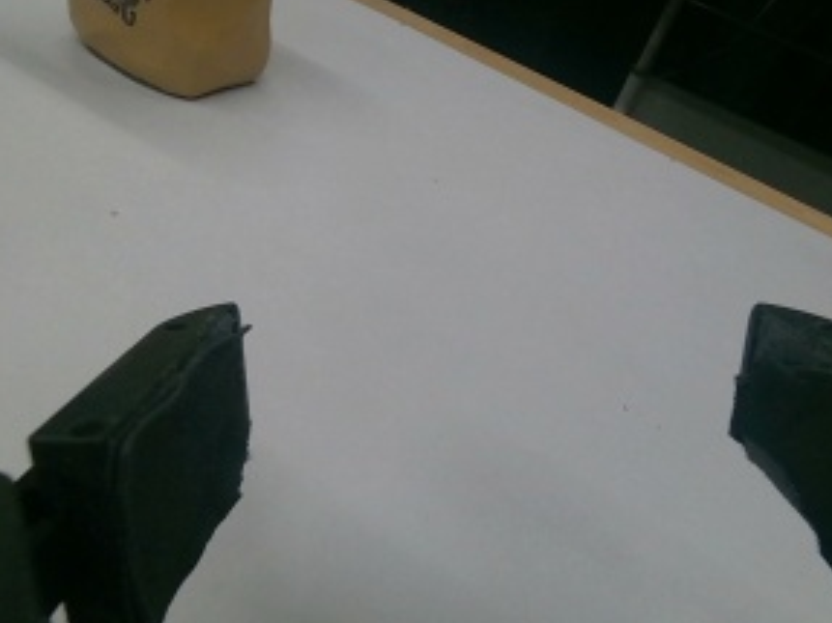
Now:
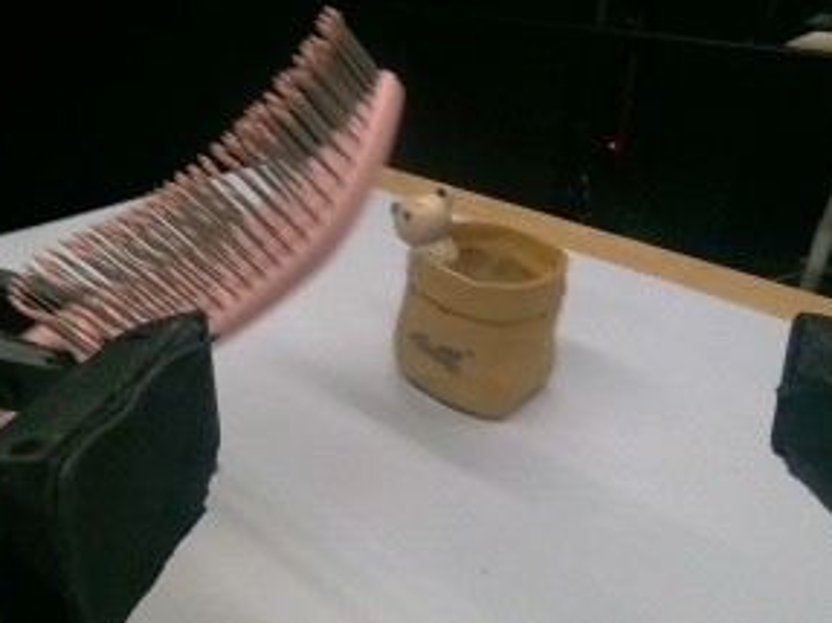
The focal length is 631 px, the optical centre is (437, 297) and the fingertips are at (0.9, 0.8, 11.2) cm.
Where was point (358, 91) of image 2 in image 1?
out of view
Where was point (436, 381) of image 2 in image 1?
[112, 38]
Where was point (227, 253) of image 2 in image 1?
out of view
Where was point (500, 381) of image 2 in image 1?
[187, 43]
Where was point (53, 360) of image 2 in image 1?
out of view
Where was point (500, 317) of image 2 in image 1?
out of view
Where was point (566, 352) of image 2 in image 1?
[294, 64]
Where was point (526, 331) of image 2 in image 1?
out of view
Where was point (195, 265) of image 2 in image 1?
out of view
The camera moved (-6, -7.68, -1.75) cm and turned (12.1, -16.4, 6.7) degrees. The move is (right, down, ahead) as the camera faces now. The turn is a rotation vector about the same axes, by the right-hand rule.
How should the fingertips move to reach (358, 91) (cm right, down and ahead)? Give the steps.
Same point in image 1: out of view, so can't triangulate
Depth ≈ 16.5 cm
Right of the camera = (x - centre x) × depth / focal length = (358 - 437) × 16.5 / 631 = -2.1 cm
Down from the camera = (y - centre y) × depth / focal length = (91 - 297) × 16.5 / 631 = -5.4 cm
Offset = (right, down, depth) - fingertips = (-2.1, -5.4, 16.5) - (0.9, 0.8, 11.2) = (-3.0, -6.2, 5.3) cm
Between the fingers? no
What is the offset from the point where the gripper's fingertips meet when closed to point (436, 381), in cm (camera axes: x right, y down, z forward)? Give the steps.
Same point in image 1: (112, 38)
Lens distortion: small
Without the rotation = (112, 38) rotated by (-12.1, 16.4, -6.7) degrees = (311, 224)
Disparity in y = 224 - 381 = -157 px
Pixels from centre = 224 - 297 = -73 px
Depth = (focal length × move down - pixels from centre × move ahead) / disparity = (631 × (-7.68) - (-73) × (-1.75)) / (-157) = (-4846.08 - 127.75) / (-157) = -4973.83 / (-157) = 31.7 cm
Right of the camera = (x - centre x) × depth / focal length = (436 - 437) × 31.7 / 631 = -0.1 cm
Down from the camera = (y - centre y) × depth / focal length = (381 - 297) × 31.7 / 631 = 4.2 cm
Offset = (right, down, depth) - fingertips = (-0.1, 4.2, 31.7) - (0.9, 0.8, 11.2) = (-1.0, 3.4, 20.5) cm
Between the fingers? no
